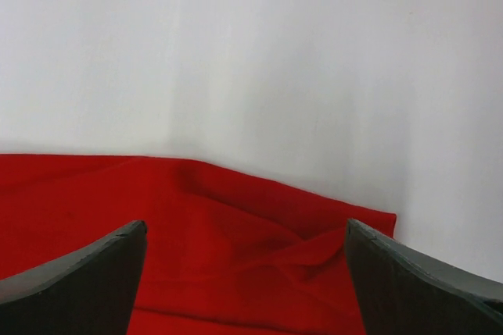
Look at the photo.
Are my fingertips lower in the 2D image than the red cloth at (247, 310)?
No.

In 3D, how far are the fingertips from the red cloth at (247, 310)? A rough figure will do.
8 centimetres.

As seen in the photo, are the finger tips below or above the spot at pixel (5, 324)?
Above.

